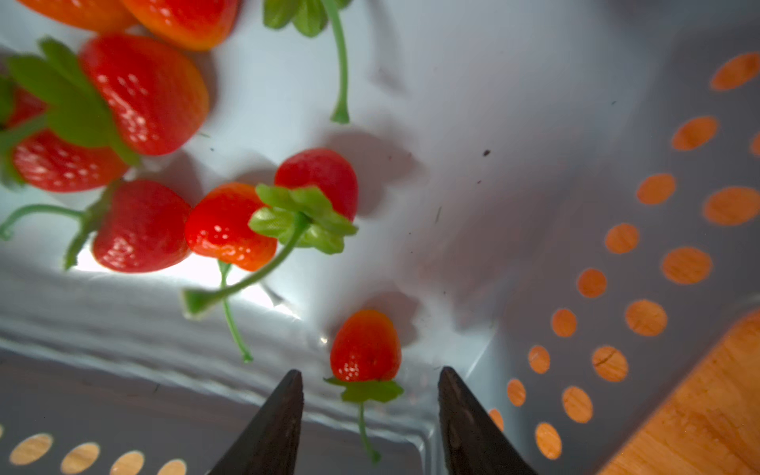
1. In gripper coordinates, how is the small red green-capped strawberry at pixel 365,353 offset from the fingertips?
Left 0 centimetres, up 1 centimetre, forward 0 centimetres
